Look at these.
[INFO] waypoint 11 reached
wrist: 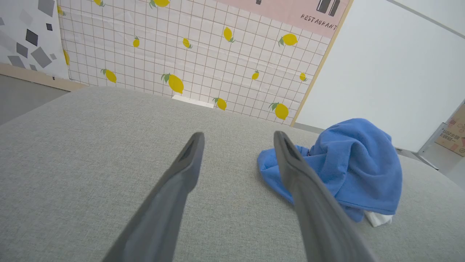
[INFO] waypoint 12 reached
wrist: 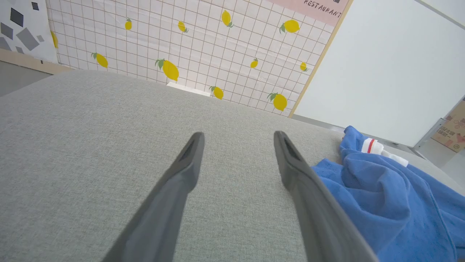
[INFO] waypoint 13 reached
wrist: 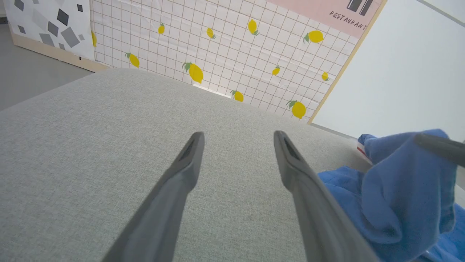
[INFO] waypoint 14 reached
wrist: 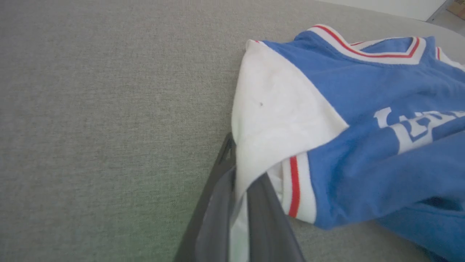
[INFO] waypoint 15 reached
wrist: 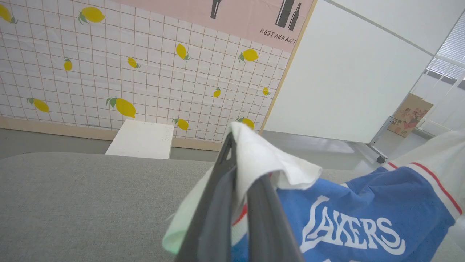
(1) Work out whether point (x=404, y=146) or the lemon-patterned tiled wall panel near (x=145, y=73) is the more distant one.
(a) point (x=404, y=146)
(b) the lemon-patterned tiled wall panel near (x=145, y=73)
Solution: (a) point (x=404, y=146)
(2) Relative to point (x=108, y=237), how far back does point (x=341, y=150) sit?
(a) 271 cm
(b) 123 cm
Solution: (b) 123 cm
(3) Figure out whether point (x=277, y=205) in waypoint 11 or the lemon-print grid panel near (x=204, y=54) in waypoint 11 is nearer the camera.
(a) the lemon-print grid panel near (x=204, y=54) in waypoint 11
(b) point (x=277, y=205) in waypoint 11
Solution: (b) point (x=277, y=205) in waypoint 11
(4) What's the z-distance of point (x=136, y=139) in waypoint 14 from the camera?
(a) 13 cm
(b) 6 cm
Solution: (a) 13 cm
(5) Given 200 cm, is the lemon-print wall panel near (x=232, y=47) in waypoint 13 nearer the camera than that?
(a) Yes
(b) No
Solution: (a) Yes
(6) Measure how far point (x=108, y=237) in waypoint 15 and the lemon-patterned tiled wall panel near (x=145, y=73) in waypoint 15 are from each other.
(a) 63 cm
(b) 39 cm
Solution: (a) 63 cm
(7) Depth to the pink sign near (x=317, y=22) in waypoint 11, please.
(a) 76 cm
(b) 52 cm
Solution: (a) 76 cm
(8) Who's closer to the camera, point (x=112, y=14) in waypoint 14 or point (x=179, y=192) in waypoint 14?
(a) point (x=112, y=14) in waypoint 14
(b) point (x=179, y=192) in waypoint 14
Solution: (b) point (x=179, y=192) in waypoint 14
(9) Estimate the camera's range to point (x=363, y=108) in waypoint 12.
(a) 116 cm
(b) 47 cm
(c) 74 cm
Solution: (a) 116 cm
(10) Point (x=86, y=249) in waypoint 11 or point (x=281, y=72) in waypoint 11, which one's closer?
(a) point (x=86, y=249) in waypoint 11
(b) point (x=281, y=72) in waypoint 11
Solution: (a) point (x=86, y=249) in waypoint 11
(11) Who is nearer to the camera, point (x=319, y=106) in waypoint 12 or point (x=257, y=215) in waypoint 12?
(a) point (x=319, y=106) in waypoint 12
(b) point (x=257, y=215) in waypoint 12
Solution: (b) point (x=257, y=215) in waypoint 12
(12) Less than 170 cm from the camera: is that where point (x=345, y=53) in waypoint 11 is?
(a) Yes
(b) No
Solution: (a) Yes
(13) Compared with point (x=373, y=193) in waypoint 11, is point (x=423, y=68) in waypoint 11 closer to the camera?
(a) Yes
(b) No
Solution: (b) No
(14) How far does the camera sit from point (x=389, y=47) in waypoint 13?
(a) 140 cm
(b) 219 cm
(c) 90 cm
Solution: (c) 90 cm
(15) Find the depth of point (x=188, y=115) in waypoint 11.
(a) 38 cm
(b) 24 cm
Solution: (a) 38 cm
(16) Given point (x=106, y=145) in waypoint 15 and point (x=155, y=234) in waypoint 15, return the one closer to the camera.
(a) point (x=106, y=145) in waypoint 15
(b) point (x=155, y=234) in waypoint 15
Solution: (b) point (x=155, y=234) in waypoint 15
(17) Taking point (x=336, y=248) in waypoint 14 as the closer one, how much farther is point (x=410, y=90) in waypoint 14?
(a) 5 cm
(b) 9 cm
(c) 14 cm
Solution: (a) 5 cm
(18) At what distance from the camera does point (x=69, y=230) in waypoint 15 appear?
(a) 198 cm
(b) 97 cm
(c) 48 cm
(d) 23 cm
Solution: (d) 23 cm
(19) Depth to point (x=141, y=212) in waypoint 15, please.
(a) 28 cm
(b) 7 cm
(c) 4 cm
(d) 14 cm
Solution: (a) 28 cm
